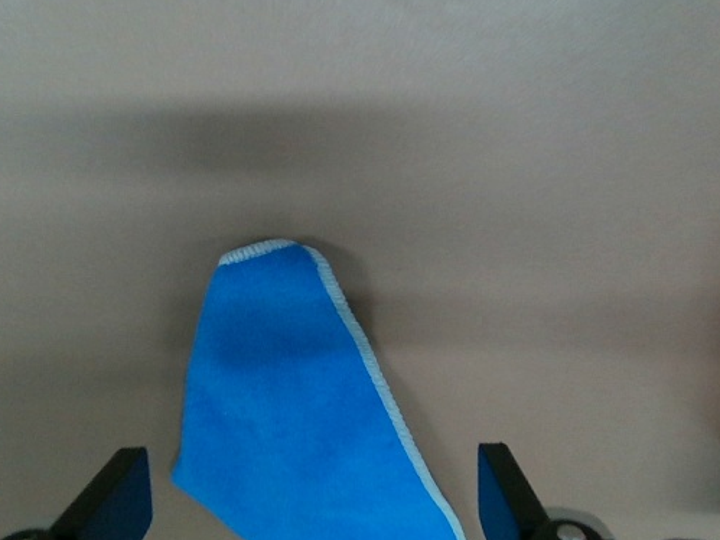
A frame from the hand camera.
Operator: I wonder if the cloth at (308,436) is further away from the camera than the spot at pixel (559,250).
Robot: yep
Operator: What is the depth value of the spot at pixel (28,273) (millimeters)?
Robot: 280 mm
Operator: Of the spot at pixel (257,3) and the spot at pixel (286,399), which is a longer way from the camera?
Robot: the spot at pixel (286,399)
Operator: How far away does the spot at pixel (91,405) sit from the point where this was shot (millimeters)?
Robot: 309 mm
